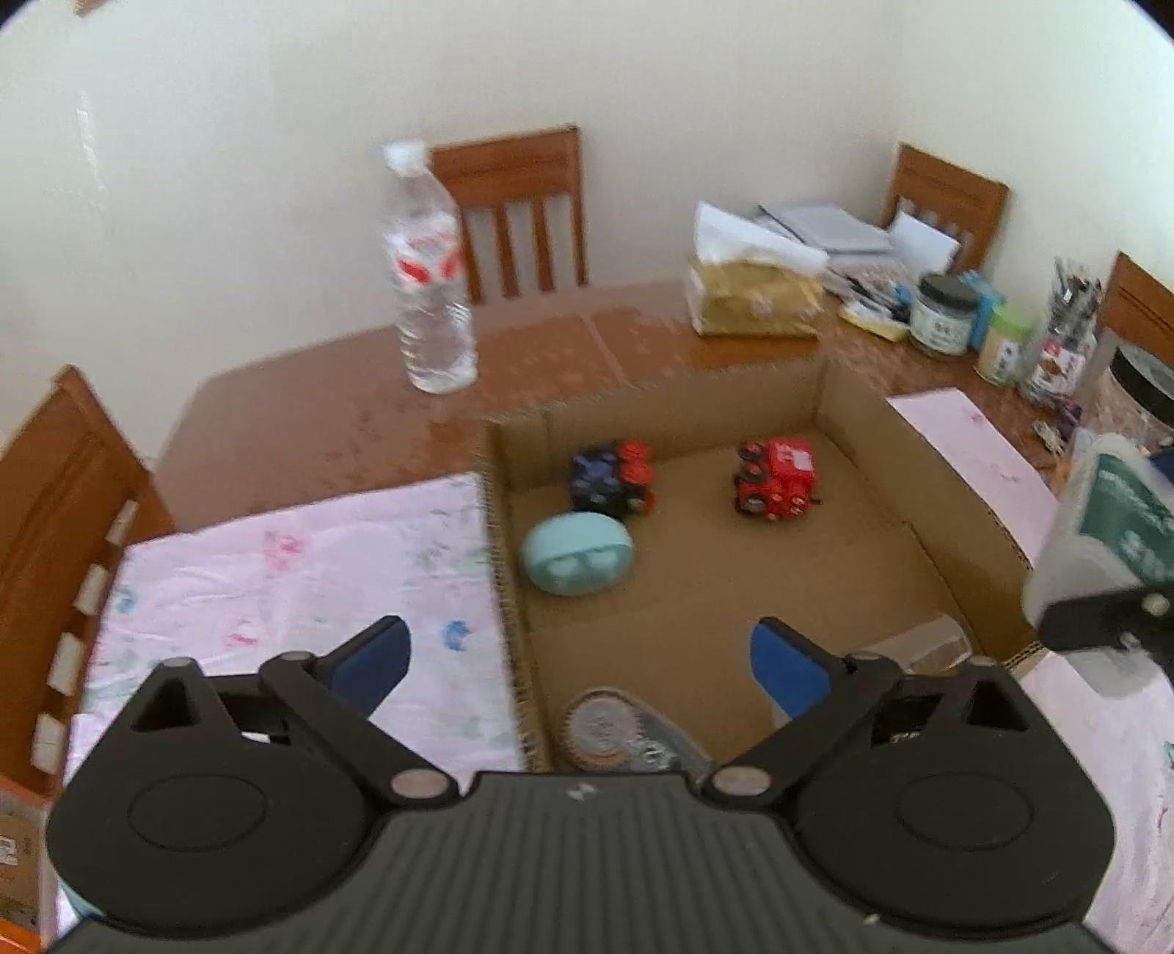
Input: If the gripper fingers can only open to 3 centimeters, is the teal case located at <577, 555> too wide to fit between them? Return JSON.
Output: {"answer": true}
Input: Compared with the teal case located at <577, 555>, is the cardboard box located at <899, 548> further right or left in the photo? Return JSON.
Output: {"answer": "right"}
